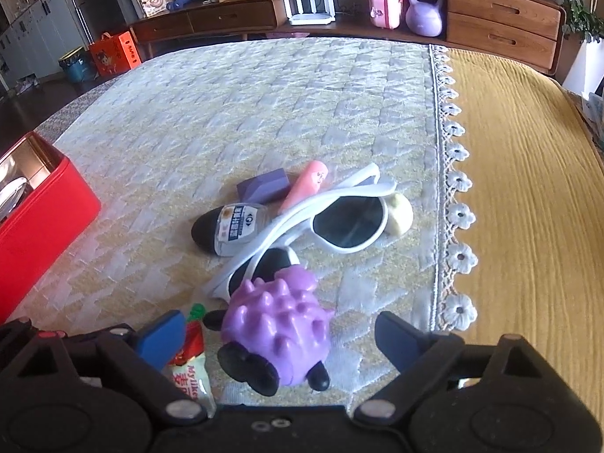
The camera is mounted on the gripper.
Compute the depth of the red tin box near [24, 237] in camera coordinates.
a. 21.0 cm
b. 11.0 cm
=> a.
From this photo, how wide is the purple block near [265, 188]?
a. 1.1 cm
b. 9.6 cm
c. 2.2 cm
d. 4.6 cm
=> c.
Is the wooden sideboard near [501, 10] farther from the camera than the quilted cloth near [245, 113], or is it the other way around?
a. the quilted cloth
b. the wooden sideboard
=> b.
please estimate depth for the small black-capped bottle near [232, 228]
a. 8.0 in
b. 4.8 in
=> a.
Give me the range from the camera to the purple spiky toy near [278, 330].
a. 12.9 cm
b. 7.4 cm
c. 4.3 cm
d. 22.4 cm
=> a.
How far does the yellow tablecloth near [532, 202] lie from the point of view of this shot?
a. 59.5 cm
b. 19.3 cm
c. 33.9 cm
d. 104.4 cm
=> b.
